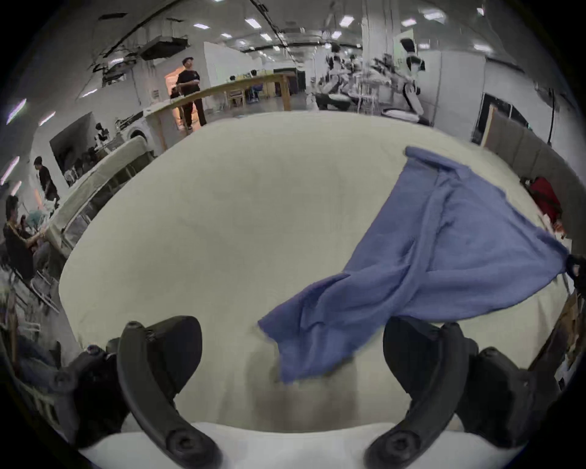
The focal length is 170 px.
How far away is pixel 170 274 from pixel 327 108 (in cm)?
387.1

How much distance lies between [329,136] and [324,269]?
0.44 meters

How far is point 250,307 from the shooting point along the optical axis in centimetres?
15.7

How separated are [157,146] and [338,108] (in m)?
3.27

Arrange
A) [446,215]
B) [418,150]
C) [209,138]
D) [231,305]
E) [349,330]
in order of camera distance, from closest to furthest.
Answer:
1. [349,330]
2. [231,305]
3. [446,215]
4. [418,150]
5. [209,138]

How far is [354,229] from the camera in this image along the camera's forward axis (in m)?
0.21

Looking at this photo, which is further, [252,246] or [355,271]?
[252,246]

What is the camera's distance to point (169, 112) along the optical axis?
157.7 cm

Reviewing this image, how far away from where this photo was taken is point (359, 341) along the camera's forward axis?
0.12 metres

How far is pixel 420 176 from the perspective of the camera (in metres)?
0.28

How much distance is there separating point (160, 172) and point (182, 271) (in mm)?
487

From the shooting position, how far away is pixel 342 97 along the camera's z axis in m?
2.69

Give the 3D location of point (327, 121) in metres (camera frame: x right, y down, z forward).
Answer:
(0.144, -0.478, 0.621)

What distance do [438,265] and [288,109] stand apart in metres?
1.80

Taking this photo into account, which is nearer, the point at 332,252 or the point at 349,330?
the point at 349,330

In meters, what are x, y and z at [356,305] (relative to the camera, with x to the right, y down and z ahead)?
(0.058, 0.064, 0.143)

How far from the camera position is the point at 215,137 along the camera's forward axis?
61.9 centimetres

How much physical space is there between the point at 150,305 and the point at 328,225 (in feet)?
0.84

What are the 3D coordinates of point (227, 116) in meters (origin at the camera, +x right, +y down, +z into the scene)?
(-1.912, -3.457, 4.054)

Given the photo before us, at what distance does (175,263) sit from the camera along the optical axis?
19.9 cm

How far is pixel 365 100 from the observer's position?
2.32 m

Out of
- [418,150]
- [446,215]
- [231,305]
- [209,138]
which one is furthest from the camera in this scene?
[209,138]

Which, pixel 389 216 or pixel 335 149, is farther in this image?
pixel 335 149
